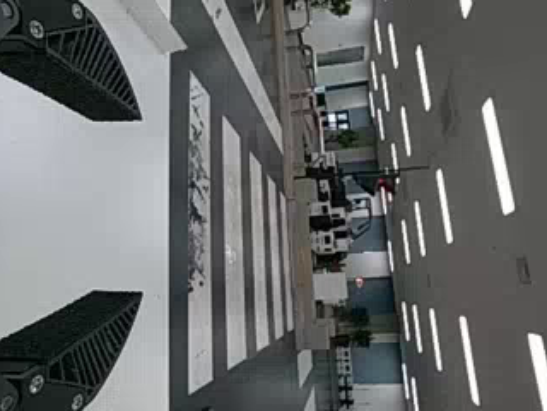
Q1. Point <274, 334> is how far from the camera in cm? Number only.
A1. 471

Q2. Depth comparison between point <429, 178> and point <202, 144>: which is farther?
A2. point <429, 178>

Q3. how far away is point <253, 389> from point <217, 261>
Report lengths in cm. Number only.
A3. 151

Q4. For point <460, 315> and point <253, 389>, how much farther from the camera is the first in cm? Number only.
A4. 227

Q5. What distance is point <217, 261> from the camera at in cm? Number only.
A5. 301

Q6. What's the range from the camera to point <5, 321> in cm? Number only.
A6. 33

Q7. Report the point-to-point distance between point <5, 321> and point <274, 334>. Report lengths in cm. Number only.
A7. 465

